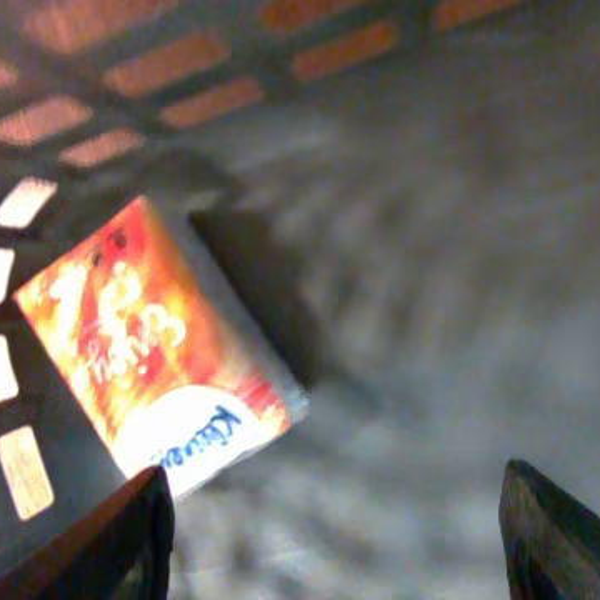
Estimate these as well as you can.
Question: Say how far the tool tip is from the snack bag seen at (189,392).
Answer: ~104 mm

